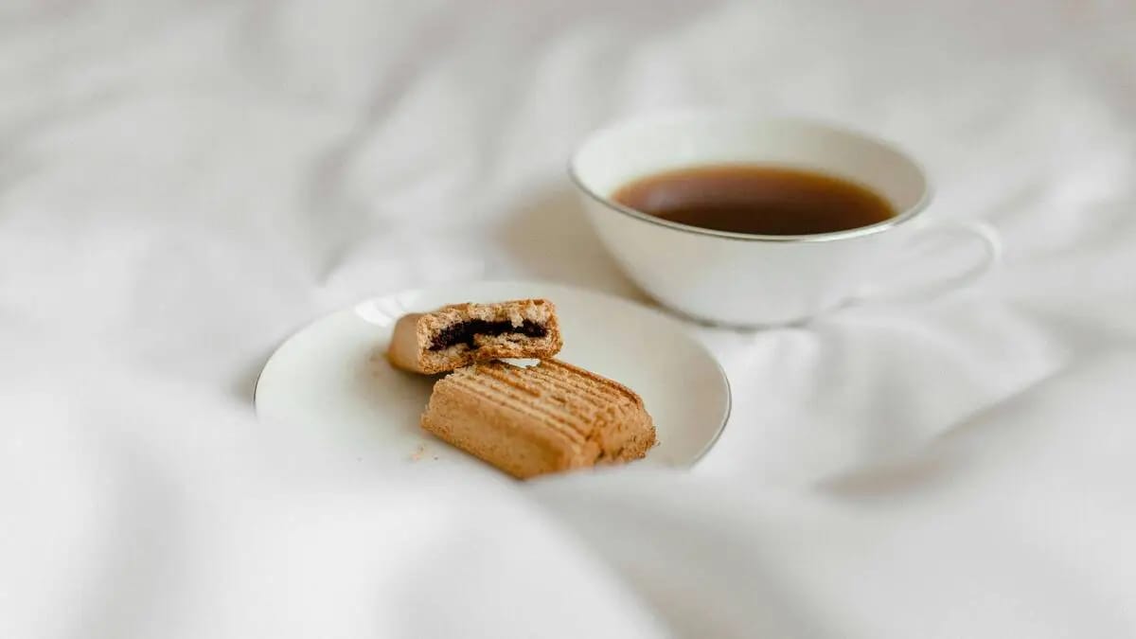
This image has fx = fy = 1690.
Which is of larger size, the white teacup at (761, 258) or the broken biscuit half at (475, 335)?
1) the broken biscuit half 2) the white teacup
2)
How distant is the white teacup at (761, 258) from the broken biscuit half at (475, 335)?
1) 4.1 centimeters 2) 8.5 centimeters 3) 1.0 centimeters 4) 2.0 centimeters
2)
How long is the small white plate at (397, 398) at its longest point?
1) 4.2 centimeters 2) 22.8 centimeters 3) 7.4 centimeters 4) 13.0 centimeters
4)
What is the longest dimension of the cup rim at (755, 237)?
1) 20.5 centimeters 2) 39.3 centimeters 3) 10.7 centimeters
3)
